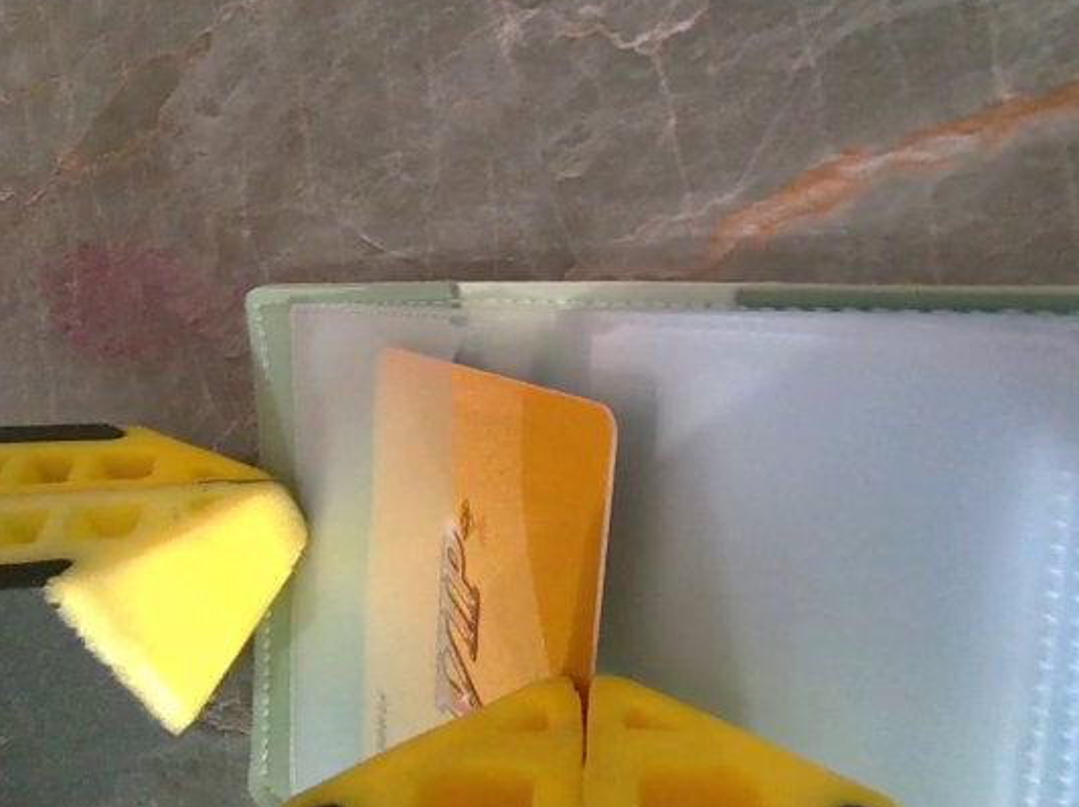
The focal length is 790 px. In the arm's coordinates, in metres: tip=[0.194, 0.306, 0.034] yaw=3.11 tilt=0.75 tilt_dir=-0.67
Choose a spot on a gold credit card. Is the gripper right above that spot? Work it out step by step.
Gold credit card: at (511, 530)
Spot straight below the gripper: (662, 680)
Error right in the image ~ -0.016 m
Error up in the image ~ 0.020 m
Image right, in the arm's axes = (cos(yaw), sin(yaw)) = (cos(3.11), sin(3.11)) = (-1.000, 0.032)
Image up, in the arm's axes = (-sin(yaw), cos(yaw)) = (-0.032, -1.000)
Move = error right * image right + error up * image up = -0.016 * (-1.000, 0.032) + 0.020 * (-0.032, -1.000) = (0.015, -0.021) m
Goal = tip + move = (0.194, 0.306) + (0.015, -0.021) = (0.209, 0.285) m
Length of the move = sqrt(0.015**2 + (-0.021)**2) = 0.026 m
Lined up (within 0.02 m)? 0.026 >= 0.02, so no
